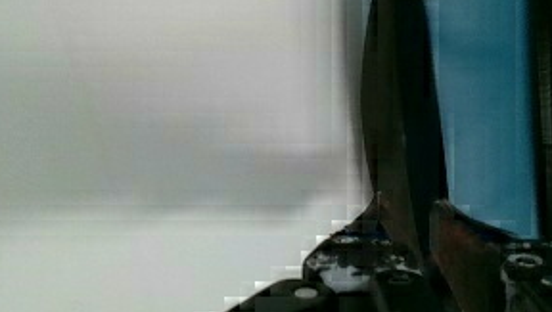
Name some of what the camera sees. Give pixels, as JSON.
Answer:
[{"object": "handle", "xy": [549, 77]}]

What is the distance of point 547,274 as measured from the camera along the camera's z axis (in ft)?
0.395

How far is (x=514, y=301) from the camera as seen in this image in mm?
122

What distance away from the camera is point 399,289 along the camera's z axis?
4.15 inches

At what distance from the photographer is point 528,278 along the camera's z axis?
4.79 inches
